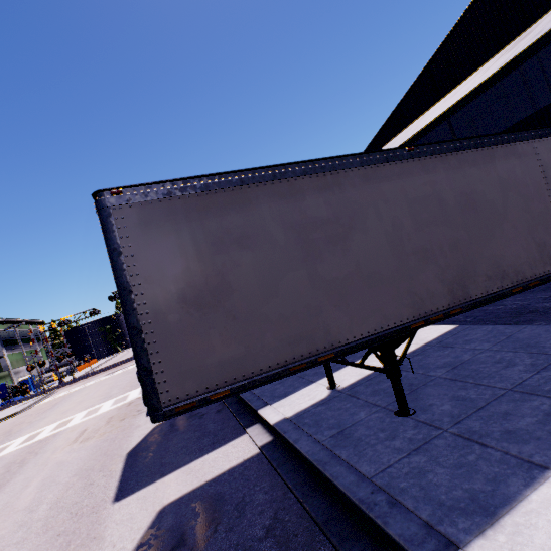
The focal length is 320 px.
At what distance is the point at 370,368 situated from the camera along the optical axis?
5539mm

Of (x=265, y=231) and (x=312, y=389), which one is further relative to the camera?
(x=312, y=389)

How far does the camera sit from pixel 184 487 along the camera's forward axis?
5.52 metres

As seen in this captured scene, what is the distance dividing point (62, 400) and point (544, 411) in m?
31.1

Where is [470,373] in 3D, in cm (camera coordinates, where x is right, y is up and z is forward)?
(327, -165, 557)

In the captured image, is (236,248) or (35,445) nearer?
(236,248)

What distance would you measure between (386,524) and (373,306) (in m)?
2.63

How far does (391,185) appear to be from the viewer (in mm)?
5261

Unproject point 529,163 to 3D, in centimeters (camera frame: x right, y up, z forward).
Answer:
(473, 208, 640)

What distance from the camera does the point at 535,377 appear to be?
4795 mm

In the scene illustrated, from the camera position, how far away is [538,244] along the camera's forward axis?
20.2 feet

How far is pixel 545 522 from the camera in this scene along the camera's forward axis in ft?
8.67

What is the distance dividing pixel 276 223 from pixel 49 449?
1297cm

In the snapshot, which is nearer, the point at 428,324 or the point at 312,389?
the point at 428,324

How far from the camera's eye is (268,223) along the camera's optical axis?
448cm

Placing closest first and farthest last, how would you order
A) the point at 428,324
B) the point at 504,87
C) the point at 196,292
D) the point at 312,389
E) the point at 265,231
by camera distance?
the point at 196,292 < the point at 265,231 < the point at 428,324 < the point at 312,389 < the point at 504,87

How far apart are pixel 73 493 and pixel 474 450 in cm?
806

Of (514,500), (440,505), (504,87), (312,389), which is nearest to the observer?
(514,500)

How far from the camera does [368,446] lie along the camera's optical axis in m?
4.45

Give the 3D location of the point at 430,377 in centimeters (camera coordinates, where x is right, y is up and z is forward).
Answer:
(279, -184, 593)

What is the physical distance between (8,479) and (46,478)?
97.6 inches

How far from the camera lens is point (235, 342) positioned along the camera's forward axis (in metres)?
4.07

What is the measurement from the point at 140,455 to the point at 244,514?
463cm
